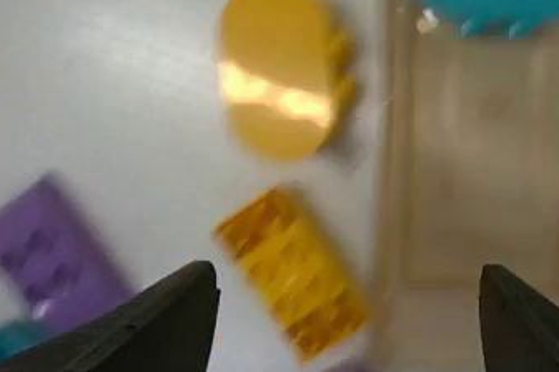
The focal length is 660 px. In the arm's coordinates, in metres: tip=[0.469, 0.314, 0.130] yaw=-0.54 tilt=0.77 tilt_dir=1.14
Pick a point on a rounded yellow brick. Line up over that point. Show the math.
Rounded yellow brick: pixel (277, 72)
Where the gripper would land: (386, 216)
Gap right in the picture ≈ -0.035 m
Gap up in the picture ≈ 0.052 m
Picture right, in the arm's axes = (cos(yaw), sin(yaw)) = (cos(-0.54), sin(-0.54)) = (0.858, -0.514)
Picture up, in the arm's axes = (-sin(yaw), cos(yaw)) = (0.514, 0.858)
Move = gap right × picture right + gap up × picture up = -0.035 × (0.858, -0.514) + 0.052 × (0.514, 0.858) = (-0.003, 0.063) m
Goal = tip + move = (0.469, 0.314) + (-0.003, 0.063) = (0.466, 0.377) m
Distance to move = √((-0.003)² + 0.063²) = 0.063 m
Lined up before the move (within 0.02 m)? 0.063 ≥ 0.02, so no
